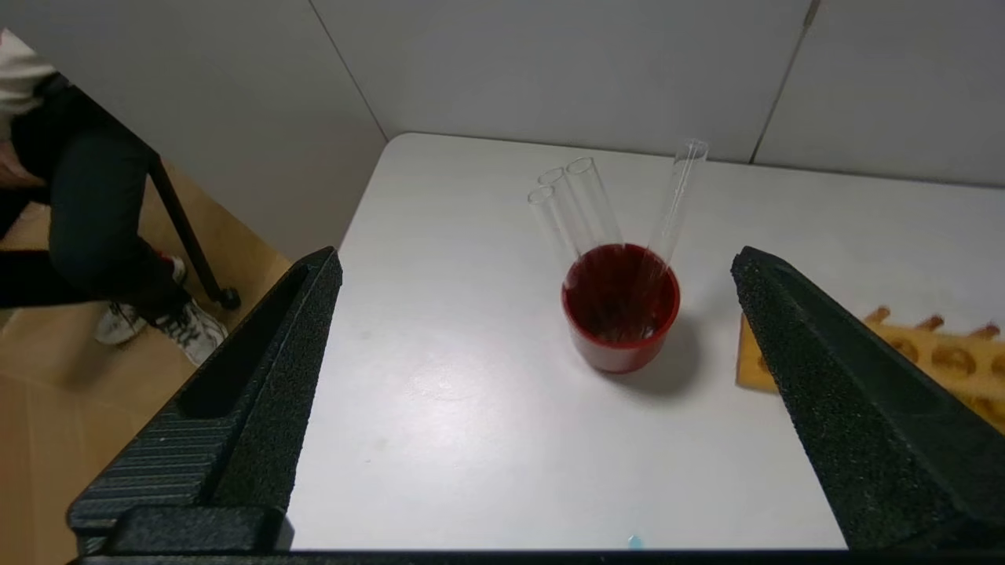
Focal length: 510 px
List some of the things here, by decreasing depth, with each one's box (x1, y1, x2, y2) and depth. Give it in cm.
1. black and white sneaker: [94, 256, 187, 345]; 150.7 cm
2. black and white sneaker: [152, 300, 228, 366]; 135.4 cm
3. clear glass test tube: [648, 139, 709, 265]; 50.1 cm
4. red cup: [561, 244, 680, 374]; 40.6 cm

